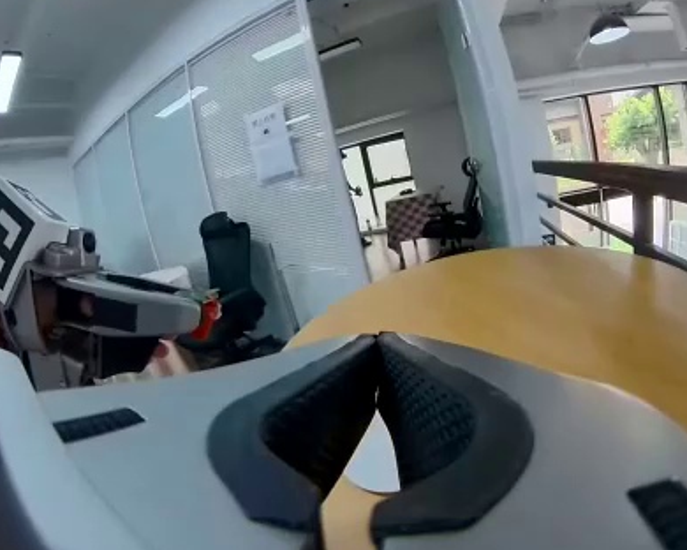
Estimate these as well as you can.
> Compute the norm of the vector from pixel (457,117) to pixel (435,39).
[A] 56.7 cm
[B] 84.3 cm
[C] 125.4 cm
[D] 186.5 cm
[C]
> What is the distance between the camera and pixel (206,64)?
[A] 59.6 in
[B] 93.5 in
[A]
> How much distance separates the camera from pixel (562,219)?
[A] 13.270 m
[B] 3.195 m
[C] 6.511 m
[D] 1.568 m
[B]
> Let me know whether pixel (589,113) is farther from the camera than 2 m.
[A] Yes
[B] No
[A]
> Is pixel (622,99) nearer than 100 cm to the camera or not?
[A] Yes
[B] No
[B]
